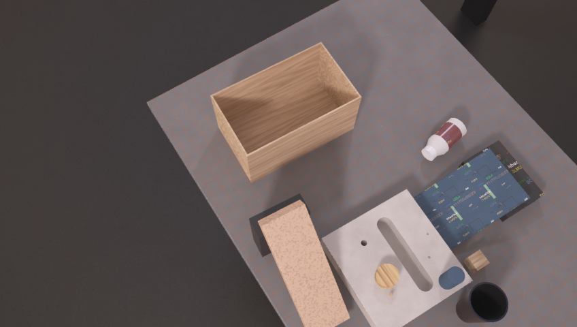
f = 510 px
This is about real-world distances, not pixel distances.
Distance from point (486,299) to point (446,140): 13 inches
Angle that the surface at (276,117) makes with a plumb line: 90°
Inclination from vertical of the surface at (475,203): 78°
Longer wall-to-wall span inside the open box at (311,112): 10 inches
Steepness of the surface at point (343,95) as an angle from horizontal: 90°
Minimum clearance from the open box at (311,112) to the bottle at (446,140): 6 inches
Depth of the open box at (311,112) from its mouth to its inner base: 5 inches
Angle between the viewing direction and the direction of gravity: 23°
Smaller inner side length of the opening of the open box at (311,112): 6 inches
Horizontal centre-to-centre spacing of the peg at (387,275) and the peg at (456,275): 4 inches
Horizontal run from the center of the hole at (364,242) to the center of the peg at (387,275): 3 inches
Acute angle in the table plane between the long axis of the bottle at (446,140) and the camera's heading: 46°
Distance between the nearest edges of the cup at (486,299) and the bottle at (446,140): 11 inches
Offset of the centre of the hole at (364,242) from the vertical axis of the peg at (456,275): 6 inches
